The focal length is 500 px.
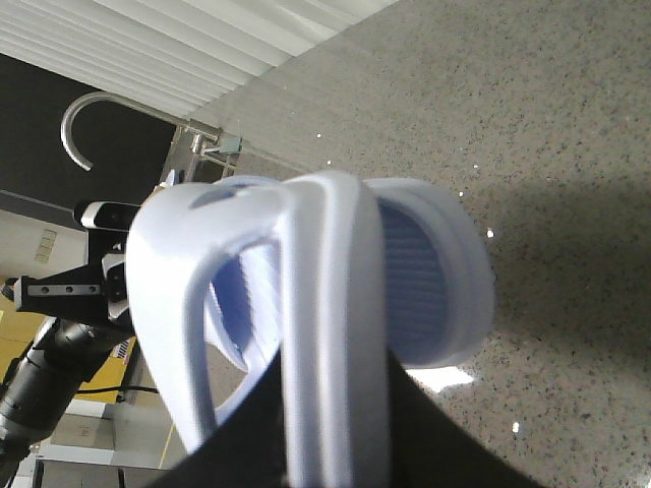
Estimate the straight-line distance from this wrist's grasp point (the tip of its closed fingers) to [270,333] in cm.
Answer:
5.5

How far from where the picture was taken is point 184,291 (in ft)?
0.37

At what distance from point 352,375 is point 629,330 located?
0.27m

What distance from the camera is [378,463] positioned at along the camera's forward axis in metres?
0.07

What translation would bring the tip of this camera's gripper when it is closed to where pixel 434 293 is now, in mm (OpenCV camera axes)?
(31, -13, 36)

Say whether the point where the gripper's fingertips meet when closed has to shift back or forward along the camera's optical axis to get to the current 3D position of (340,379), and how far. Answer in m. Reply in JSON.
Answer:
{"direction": "back", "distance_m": 0.034}

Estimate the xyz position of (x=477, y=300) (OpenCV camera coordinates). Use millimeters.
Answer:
(47, 21, 153)

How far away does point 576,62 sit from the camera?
38.8cm

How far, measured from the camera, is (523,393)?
34.0 cm

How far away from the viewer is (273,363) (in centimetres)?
9.6

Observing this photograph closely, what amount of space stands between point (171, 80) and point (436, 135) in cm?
112.3

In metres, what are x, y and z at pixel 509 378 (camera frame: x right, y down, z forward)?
(0.131, 0.102, 0.353)

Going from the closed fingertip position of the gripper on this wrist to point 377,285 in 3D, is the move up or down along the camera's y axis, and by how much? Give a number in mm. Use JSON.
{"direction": "up", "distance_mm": 23}

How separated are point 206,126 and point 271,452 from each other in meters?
1.51

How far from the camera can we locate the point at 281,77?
1.09 meters

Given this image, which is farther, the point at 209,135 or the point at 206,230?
the point at 209,135

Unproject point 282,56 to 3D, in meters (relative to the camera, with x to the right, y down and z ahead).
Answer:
(-0.085, -0.374, 1.069)

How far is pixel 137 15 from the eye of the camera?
1.02m

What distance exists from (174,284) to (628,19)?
38.5 cm

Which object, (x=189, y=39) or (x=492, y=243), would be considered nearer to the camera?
(x=492, y=243)

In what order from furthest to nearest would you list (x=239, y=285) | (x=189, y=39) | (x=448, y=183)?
(x=189, y=39) > (x=448, y=183) > (x=239, y=285)

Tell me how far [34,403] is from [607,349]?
458 mm

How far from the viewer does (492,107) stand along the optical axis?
1.503 feet

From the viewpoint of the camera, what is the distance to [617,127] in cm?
33.9

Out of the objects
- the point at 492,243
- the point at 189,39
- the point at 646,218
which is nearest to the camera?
the point at 646,218

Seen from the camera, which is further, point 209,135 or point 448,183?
point 209,135

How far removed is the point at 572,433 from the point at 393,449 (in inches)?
11.28
